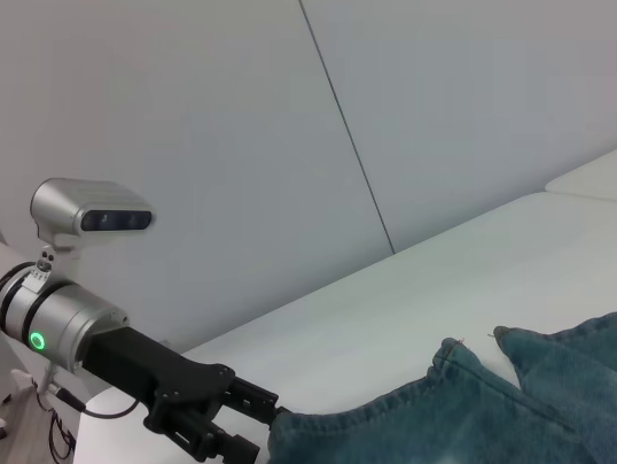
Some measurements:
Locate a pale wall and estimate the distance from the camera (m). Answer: x=304, y=103, 0.81 m
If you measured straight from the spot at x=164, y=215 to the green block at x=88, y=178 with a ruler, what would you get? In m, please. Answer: Not in frame.
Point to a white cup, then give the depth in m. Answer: Not visible.
